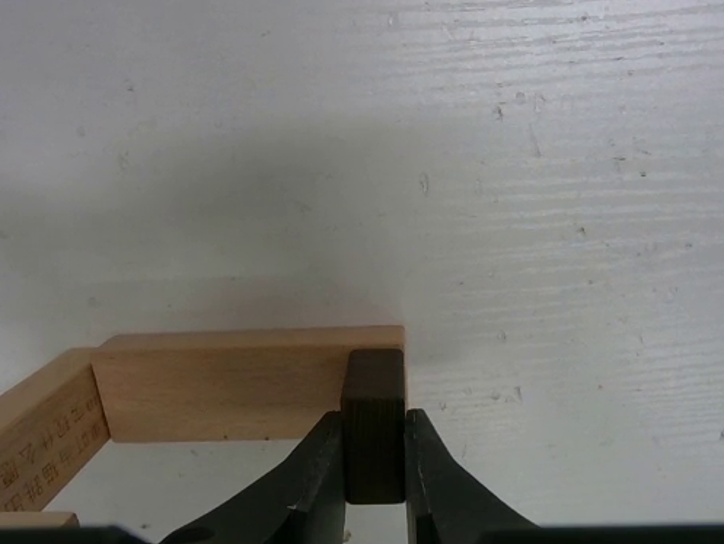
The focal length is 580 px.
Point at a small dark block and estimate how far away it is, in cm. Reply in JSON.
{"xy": [373, 387], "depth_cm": 14.0}
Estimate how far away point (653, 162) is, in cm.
15.2
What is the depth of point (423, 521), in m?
0.078
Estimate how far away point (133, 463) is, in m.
0.190
